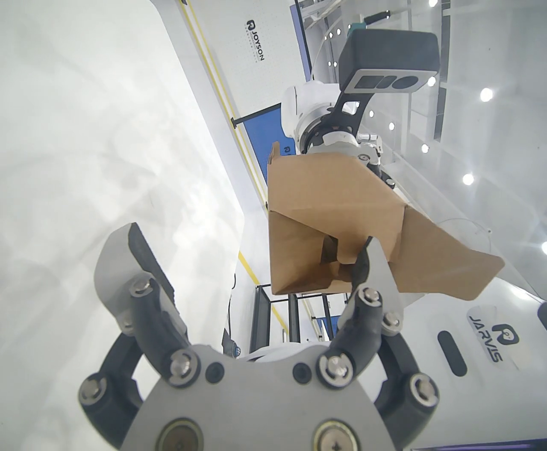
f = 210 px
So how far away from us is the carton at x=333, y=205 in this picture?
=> It's roughly 0.4 ft from the lens.
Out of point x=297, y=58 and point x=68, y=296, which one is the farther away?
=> Point x=297, y=58, it's more distant.
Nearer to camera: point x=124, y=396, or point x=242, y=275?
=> Point x=124, y=396 is nearer.
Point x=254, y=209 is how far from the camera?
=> Its depth is about 9.7 ft.
